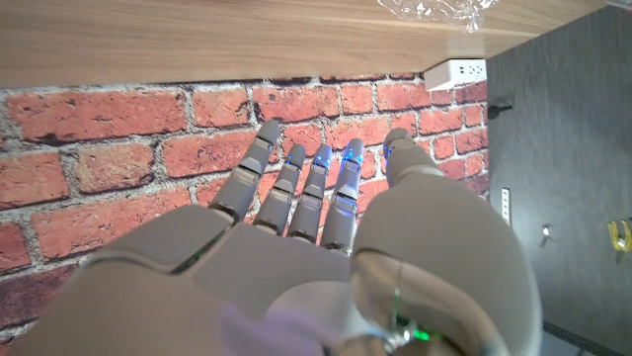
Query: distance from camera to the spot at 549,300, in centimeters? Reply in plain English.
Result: From where the picture was taken, the spot at 549,300 is about 145.5 cm away.
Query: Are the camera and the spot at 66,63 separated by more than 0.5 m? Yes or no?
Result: no
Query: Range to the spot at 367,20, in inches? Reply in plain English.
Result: The distance from the camera to the spot at 367,20 is 10.9 in.
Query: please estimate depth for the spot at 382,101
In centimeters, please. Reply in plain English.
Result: From where the picture was taken, the spot at 382,101 is about 51.7 cm away.
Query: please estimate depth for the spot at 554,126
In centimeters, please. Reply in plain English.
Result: The z-distance from the camera to the spot at 554,126 is 128.3 cm.
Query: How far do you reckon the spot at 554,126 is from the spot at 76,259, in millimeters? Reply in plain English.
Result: The distance from the spot at 554,126 to the spot at 76,259 is 2014 mm.
